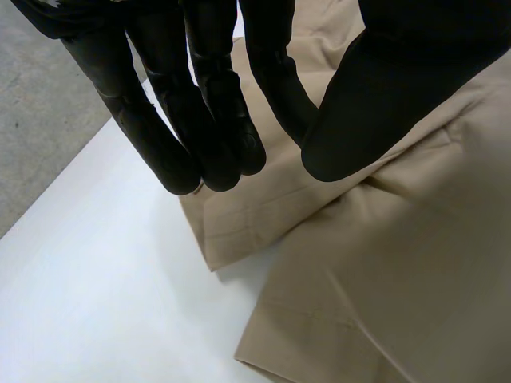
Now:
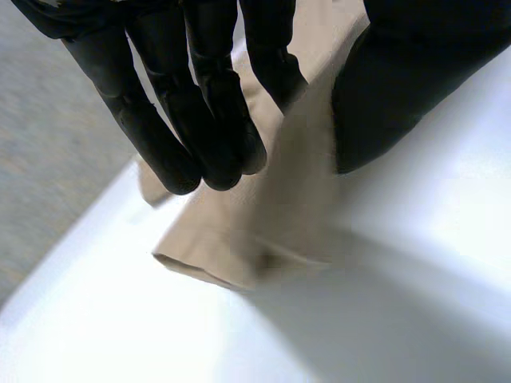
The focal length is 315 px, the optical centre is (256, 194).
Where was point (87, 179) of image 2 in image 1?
[32, 167]
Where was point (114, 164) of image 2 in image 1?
[64, 150]
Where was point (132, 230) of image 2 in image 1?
[90, 234]
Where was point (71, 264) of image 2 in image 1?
[18, 267]
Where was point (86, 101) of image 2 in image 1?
[25, 77]
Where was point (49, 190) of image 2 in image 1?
out of view
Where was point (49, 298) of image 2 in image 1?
out of view
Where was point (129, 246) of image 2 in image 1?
[88, 253]
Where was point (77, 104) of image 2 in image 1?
[13, 80]
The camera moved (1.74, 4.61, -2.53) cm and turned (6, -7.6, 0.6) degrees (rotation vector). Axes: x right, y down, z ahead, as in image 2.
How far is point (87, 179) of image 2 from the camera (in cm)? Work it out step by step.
Same point in image 1: (32, 167)
Lens distortion: small
Corrected for the turn = (32, 167) rotated by (-6, 7.6, -0.6) degrees = (90, 203)
Shift in y = 203 - 179 = 24 px
Pixels from centre = 203 - 194 = 9 px
Depth = (focal length · move down - pixels from centre · move ahead) / shift = (315 · 4.61 - 9 · (-2.53)) / 24 = (1452.15 - (-22.77)) / 24 = 1474.92 / 24 = 61.5 cm
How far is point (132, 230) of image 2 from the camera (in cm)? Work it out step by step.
Same point in image 1: (90, 234)
Lens distortion: small
Corrected for the turn = (90, 234) rotated by (-6, 7.6, -0.6) degrees = (138, 266)
Shift in y = 266 - 230 = 36 px
Pixels from centre = 266 - 194 = 72 px
Depth = (focal length · move down - pixels from centre · move ahead) / shift = (315 · 4.61 - 72 · (-2.53)) / 36 = (1452.15 - (-182.16)) / 36 = 1634.31 / 36 = 45.4 cm
